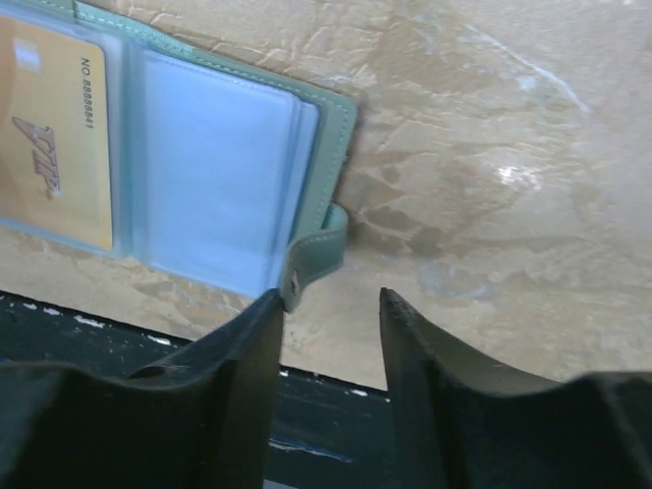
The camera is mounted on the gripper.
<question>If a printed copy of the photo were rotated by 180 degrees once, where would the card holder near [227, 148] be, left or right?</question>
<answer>Right.</answer>
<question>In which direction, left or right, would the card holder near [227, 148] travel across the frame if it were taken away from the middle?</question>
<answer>Left.</answer>
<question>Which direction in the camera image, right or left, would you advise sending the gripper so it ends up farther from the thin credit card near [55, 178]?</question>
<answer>Right.</answer>
